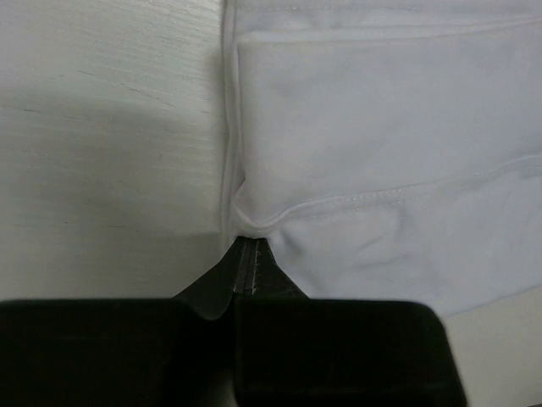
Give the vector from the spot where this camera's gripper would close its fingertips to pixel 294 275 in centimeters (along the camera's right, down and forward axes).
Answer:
(2.0, 1.8, 1.9)

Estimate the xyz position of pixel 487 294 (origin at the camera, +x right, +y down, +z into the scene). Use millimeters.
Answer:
(153, 60, 226)

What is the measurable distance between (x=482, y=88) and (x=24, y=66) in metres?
0.192

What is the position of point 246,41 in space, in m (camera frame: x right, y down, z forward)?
(-0.006, -0.059, 0.119)

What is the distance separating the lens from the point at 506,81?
6.44 inches

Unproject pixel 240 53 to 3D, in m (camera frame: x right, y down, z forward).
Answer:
(-0.009, -0.055, 0.120)

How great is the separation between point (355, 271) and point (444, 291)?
7.3 centimetres

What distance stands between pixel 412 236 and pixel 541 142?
92mm

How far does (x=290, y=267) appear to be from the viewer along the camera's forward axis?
0.165 metres

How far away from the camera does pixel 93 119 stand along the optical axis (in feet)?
0.377

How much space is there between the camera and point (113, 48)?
109 millimetres

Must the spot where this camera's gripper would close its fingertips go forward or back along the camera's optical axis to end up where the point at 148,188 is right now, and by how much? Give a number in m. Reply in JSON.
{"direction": "back", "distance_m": 0.019}

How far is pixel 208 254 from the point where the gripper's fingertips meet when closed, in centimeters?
2.0

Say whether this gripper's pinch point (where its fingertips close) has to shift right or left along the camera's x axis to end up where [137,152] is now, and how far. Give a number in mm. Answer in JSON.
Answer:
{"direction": "left", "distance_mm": 42}

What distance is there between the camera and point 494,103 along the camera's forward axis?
167mm

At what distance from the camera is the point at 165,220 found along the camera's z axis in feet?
0.452

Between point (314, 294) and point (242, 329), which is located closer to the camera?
point (242, 329)

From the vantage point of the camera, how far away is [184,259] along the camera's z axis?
0.147 m

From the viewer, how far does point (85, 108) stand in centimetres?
11.3

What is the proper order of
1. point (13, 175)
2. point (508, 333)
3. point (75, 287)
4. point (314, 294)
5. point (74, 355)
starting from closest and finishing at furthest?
point (74, 355) → point (13, 175) → point (75, 287) → point (314, 294) → point (508, 333)

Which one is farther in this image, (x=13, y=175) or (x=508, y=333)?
(x=508, y=333)

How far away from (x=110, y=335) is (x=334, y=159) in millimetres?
132

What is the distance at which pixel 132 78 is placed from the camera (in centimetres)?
11.4

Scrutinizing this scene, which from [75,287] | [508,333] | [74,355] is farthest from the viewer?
[508,333]

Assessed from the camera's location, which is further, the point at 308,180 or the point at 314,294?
the point at 314,294

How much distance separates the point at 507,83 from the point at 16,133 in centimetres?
21.4

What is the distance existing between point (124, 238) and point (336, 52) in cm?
11.3
